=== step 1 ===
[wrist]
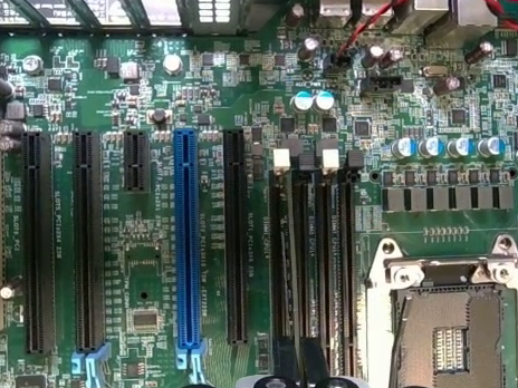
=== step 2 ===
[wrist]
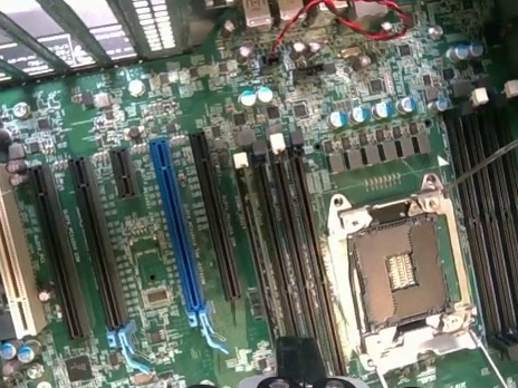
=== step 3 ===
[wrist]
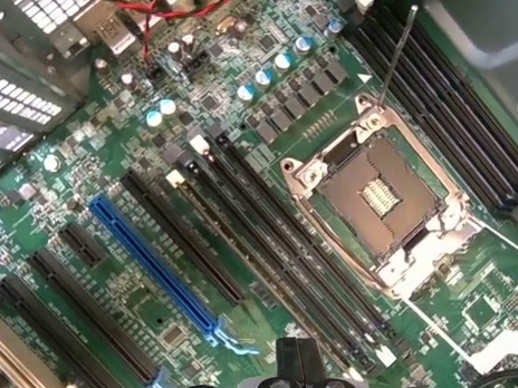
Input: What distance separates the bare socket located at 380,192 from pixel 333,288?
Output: About 60 millimetres.
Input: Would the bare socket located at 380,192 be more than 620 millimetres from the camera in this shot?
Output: No.
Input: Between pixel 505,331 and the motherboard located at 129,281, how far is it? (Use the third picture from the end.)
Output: About 171 millimetres.
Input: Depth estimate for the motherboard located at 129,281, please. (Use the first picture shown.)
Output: About 189 millimetres.
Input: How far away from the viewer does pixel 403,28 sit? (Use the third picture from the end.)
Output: About 191 millimetres.
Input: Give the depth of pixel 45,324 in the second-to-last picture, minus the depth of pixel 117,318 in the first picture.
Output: 37 millimetres.
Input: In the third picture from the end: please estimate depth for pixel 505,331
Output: About 202 millimetres.
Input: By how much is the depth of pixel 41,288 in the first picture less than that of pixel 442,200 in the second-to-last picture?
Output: 71 millimetres.
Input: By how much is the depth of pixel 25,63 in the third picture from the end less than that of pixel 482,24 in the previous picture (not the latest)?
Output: 70 millimetres.
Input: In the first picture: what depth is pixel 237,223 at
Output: About 188 millimetres.
